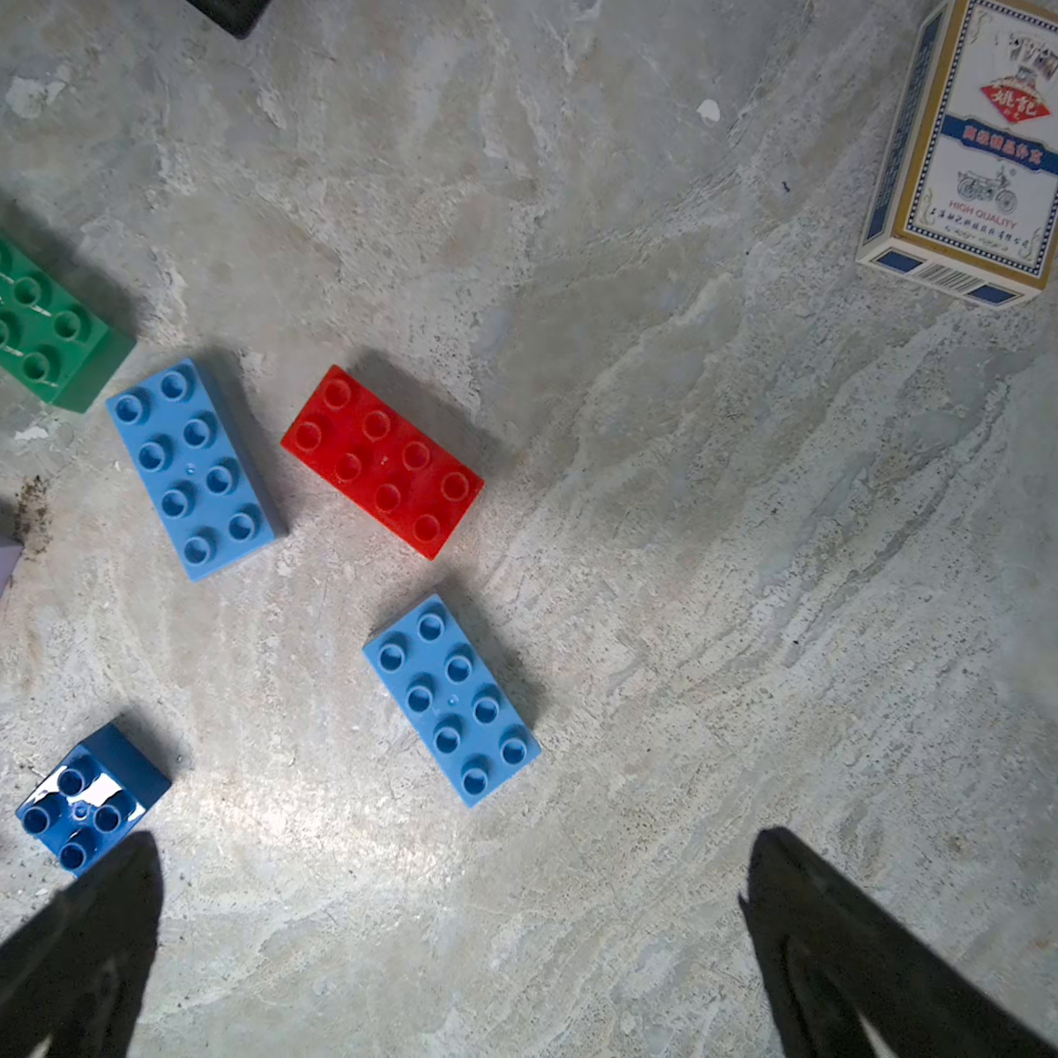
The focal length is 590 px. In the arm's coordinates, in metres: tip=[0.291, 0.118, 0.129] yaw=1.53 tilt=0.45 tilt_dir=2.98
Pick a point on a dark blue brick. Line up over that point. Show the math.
Dark blue brick: pixel (91, 807)
Going straight down, the gripper lands at: (432, 680)
Gap right in the image ~ -0.113 m
Gap up in the image ~ -0.040 m
Image right, in the arm's axes = (cos(yaw), sin(yaw)) = (cos(1.53), sin(1.53)) = (0.041, 0.999)
Image up, in the arm's axes = (-sin(yaw), cos(yaw)) = (-0.999, 0.041)
Move = gap right * image right + gap up * image up = -0.113 * (0.041, 0.999) + (-0.040) * (-0.999, 0.041) = (0.035, -0.115) m
Target = tip + move = (0.291, 0.118) + (0.035, -0.115) = (0.326, 0.003) m
Length of the move = sqrt(0.035**2 + (-0.115)**2) = 0.120 m
Lined up to begin with (within 0.02 m)? 0.120 >= 0.02, so no
